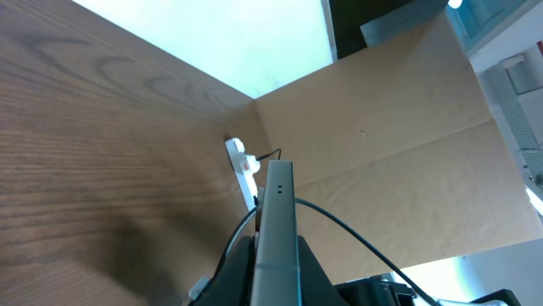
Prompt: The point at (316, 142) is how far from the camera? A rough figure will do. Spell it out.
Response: One hundred nine centimetres.

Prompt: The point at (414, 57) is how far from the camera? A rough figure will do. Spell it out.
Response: Ninety-seven centimetres.

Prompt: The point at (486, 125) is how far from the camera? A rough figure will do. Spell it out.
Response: Ninety centimetres.

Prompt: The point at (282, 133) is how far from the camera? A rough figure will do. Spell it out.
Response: One hundred thirteen centimetres.

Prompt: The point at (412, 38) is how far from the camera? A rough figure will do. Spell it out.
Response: Ninety-seven centimetres.

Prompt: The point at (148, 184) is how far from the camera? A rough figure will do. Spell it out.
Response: Forty-two centimetres.

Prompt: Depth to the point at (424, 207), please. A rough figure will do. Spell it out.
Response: Ninety-seven centimetres.

